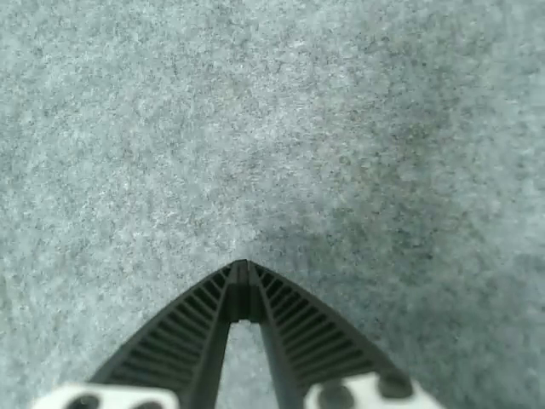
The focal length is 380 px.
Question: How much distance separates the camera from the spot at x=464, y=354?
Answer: Around 13.1cm.

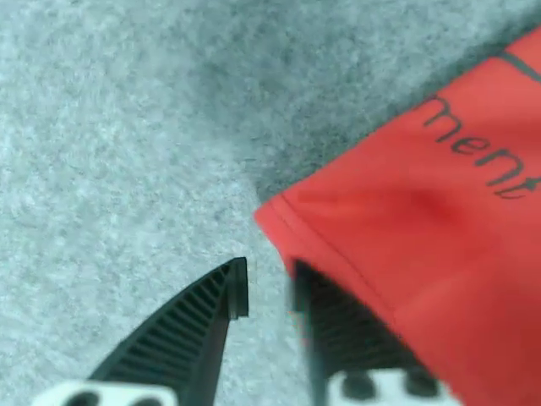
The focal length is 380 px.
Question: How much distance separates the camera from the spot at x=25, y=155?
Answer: Around 19.4cm.

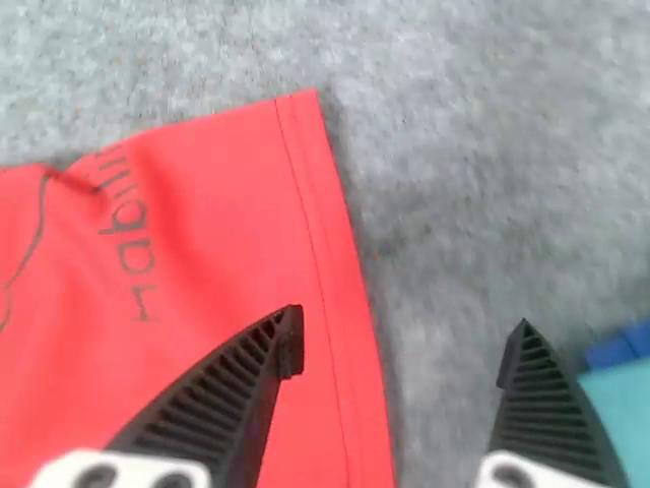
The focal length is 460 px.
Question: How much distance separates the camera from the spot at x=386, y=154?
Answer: Around 19.0cm.

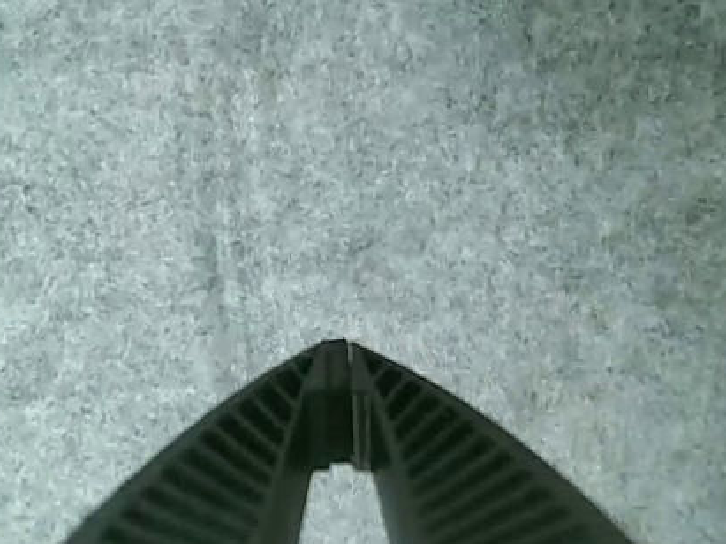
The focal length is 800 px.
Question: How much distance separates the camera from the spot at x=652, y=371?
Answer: Around 22.3cm.

